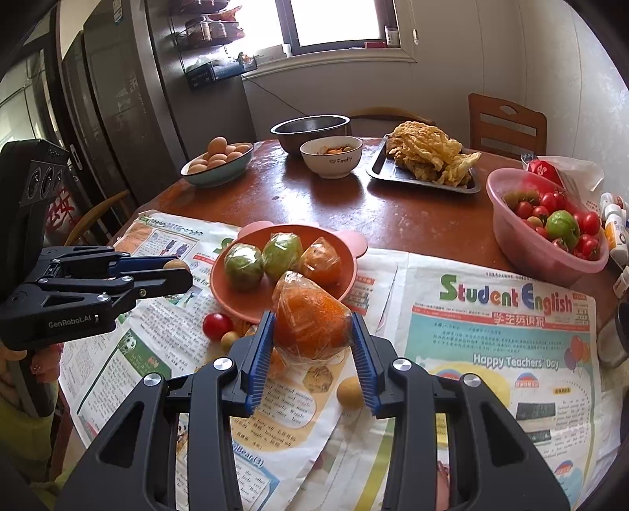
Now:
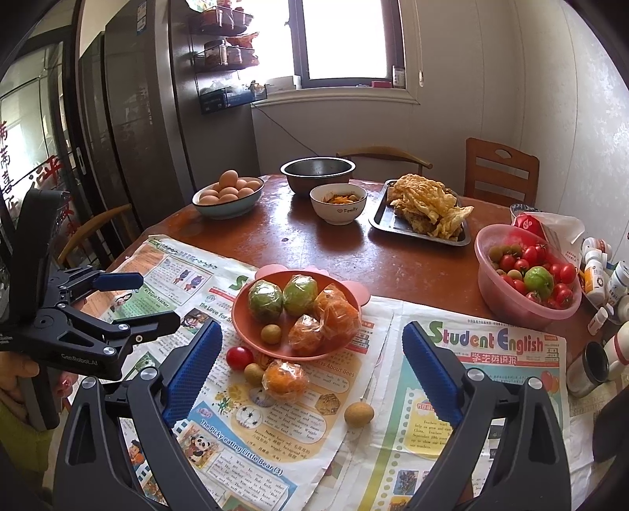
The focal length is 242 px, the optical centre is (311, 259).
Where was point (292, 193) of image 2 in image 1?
[285, 154]
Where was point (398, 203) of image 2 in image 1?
[398, 152]
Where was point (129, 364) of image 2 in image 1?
[115, 342]
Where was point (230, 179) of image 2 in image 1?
[219, 145]
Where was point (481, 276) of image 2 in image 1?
[497, 222]
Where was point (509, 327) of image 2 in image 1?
[533, 281]
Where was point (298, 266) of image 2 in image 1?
[288, 221]
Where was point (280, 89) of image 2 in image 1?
[271, 59]
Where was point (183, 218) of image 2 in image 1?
[175, 192]
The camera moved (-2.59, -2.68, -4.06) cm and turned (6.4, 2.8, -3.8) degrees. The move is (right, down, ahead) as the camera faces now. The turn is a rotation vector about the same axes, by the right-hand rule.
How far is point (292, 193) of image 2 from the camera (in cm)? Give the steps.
In image 1: (285, 154)
Lens distortion: too large to triangulate
Depth by eye ≈ 62.2 cm
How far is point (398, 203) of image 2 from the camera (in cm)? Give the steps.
In image 1: (398, 152)
Lens distortion: too large to triangulate
Depth by eye ≈ 46.7 cm
